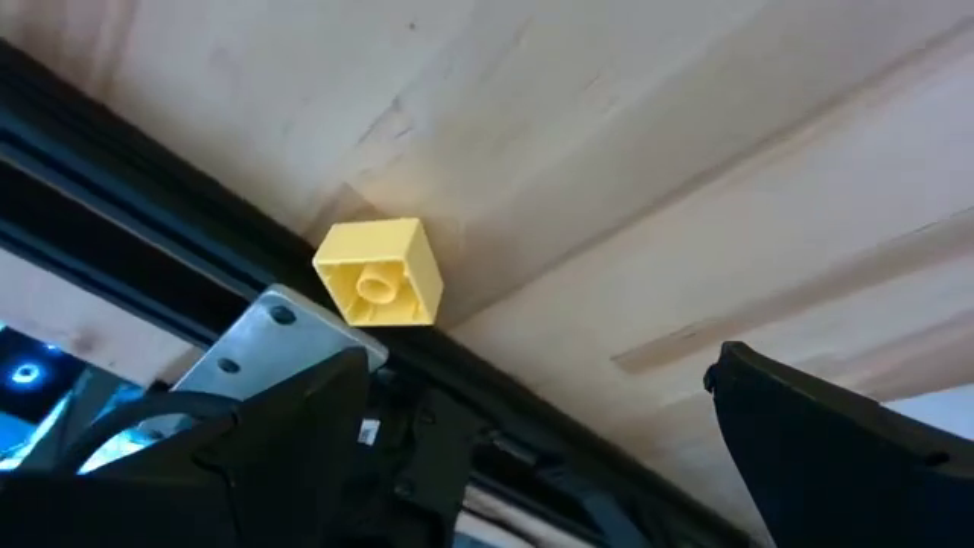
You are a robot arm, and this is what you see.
Measured from the fingertips, the black rail is 11.0 cm away.
To bring the tool in line with the small yellow plastic block, nudge it left.
Along where the gripper points, the separation between its tips and the small yellow plastic block is 5.2 cm.
